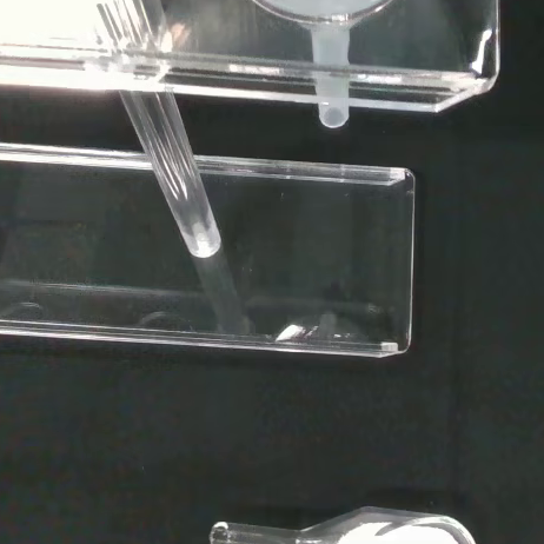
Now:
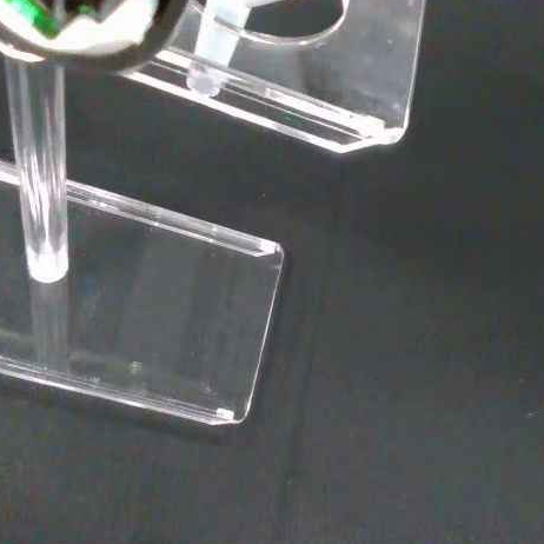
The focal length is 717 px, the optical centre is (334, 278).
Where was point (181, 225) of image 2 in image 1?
[311, 172]
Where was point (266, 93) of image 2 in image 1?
[352, 78]
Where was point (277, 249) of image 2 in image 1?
[407, 173]
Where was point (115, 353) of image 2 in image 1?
[279, 308]
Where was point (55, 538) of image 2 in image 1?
[266, 480]
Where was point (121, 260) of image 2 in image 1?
[265, 219]
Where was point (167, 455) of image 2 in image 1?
[345, 392]
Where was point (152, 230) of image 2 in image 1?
[286, 183]
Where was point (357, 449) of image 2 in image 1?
[525, 356]
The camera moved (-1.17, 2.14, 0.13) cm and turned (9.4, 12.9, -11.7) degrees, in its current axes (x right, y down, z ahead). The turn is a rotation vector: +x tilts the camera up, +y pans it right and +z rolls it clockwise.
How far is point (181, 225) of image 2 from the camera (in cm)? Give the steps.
Match in image 1: (311, 172)
Lens distortion: small
Corrected for the turn = (311, 172) rotated by (-9.4, -12.9, 11.7) degrees = (158, 269)
Disparity in y = 269 − 225 = 44 px
Pixels from centre = 269 − 278 = -9 px
Depth = (focal length × move down − pixels from centre × move ahead) ÷ disparity = (717 × 2.14 − (-9) × 0.13) ÷ 44 = (1534.38 − (-1.17)) ÷ 44 = 1535.55 ÷ 44 = 34.9 cm
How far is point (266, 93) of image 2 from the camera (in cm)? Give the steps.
Match in image 1: (352, 78)
Lens distortion: small
Corrected for the turn = (352, 78) rotated by (-9.4, -12.9, 11.7) degrees = (219, 189)
Disparity in y = 189 − 93 = 96 px
Pixels from centre = 189 − 278 = -89 px
Depth = (focal length × move down − pixels from centre × move ahead) ÷ disparity = (717 × 2.14 − (-89) × 0.13) ÷ 96 = (1534.38 − (-11.57)) ÷ 96 = 1545.95 ÷ 96 = 16.1 cm
